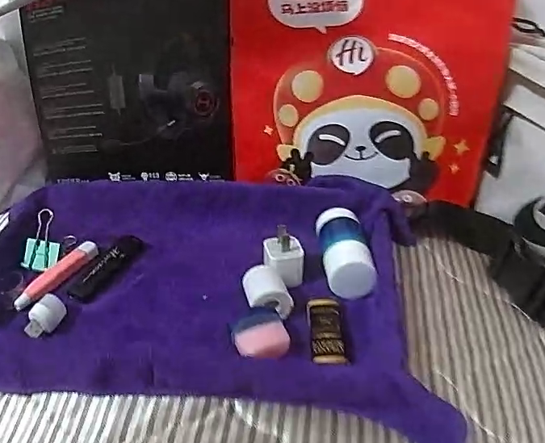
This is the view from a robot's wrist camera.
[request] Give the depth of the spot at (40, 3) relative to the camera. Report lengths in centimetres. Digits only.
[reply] 41.2
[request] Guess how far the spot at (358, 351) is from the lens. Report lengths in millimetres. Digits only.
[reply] 316
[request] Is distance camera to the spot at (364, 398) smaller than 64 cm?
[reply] Yes.
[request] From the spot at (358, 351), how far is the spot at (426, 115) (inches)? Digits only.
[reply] 8.6
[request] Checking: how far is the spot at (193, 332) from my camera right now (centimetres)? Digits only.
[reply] 33.6
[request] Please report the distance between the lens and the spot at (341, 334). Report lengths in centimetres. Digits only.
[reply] 32.2
